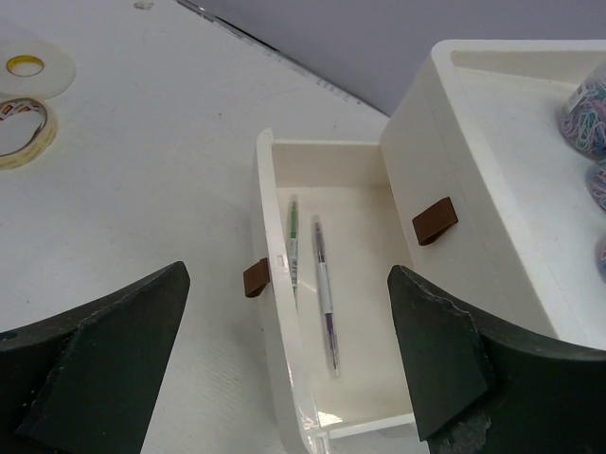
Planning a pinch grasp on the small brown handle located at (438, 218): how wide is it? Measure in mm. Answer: About 21 mm.
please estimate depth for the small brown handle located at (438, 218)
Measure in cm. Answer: About 25.5 cm.
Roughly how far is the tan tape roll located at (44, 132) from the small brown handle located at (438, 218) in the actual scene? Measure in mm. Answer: Around 446 mm, point to point.
